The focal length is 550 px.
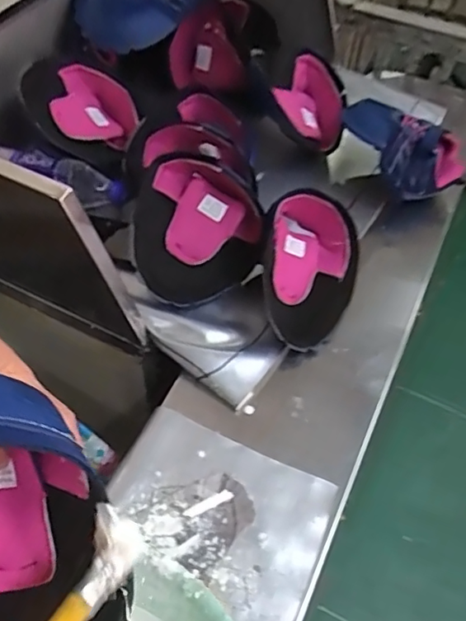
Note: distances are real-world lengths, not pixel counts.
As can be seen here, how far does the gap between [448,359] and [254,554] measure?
393 mm

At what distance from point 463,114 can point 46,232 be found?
29.14 inches

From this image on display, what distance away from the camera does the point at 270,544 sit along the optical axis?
544 mm

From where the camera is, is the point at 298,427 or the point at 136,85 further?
the point at 136,85

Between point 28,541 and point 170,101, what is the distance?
850mm

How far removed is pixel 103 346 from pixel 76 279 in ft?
1.03

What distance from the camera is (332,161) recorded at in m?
0.96

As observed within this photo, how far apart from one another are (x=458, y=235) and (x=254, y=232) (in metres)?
0.35

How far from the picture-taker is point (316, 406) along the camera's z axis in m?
0.66

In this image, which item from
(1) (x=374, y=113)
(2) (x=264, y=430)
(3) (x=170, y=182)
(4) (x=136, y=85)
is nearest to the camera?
(2) (x=264, y=430)

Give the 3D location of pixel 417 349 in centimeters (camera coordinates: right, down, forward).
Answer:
(25.0, 6.5, 76.4)

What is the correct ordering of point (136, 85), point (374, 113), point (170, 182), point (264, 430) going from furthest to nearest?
point (136, 85) → point (374, 113) → point (170, 182) → point (264, 430)

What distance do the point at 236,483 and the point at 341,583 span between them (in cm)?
15.2

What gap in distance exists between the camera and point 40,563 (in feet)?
1.06

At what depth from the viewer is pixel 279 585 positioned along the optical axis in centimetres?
51.6

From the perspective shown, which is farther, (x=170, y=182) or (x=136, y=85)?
(x=136, y=85)

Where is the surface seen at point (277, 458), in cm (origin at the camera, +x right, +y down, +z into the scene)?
(5.0, 17.7, 61.1)

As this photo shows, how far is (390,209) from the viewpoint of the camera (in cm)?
90.7

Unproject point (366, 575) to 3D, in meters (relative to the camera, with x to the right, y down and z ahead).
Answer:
(0.142, 0.287, 0.548)

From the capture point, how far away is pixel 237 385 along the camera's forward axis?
651 mm

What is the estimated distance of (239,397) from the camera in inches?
25.58

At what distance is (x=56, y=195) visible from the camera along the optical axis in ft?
1.89
